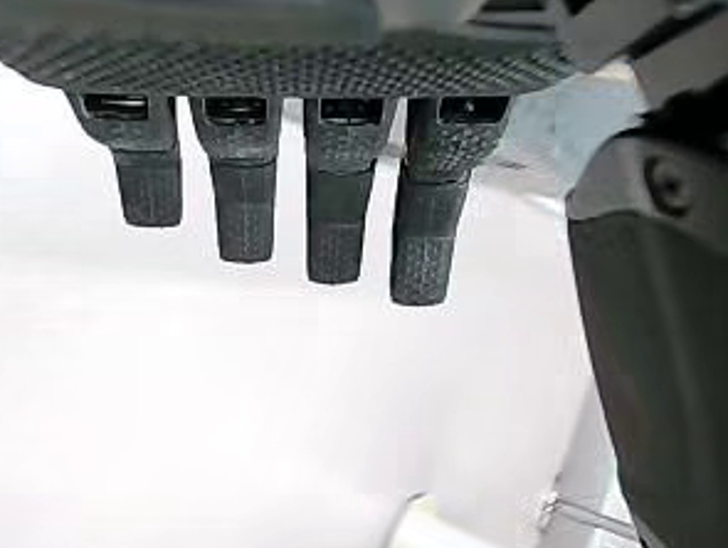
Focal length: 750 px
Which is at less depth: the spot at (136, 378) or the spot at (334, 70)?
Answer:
the spot at (334, 70)
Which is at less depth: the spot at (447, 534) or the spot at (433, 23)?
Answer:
the spot at (433, 23)
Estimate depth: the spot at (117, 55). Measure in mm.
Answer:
about 72 mm
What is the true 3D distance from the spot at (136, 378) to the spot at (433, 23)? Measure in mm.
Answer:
about 908 mm
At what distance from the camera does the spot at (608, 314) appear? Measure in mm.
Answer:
about 76 mm
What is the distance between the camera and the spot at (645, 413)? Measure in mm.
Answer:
about 75 mm
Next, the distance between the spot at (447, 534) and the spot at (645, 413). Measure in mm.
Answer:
about 1746 mm
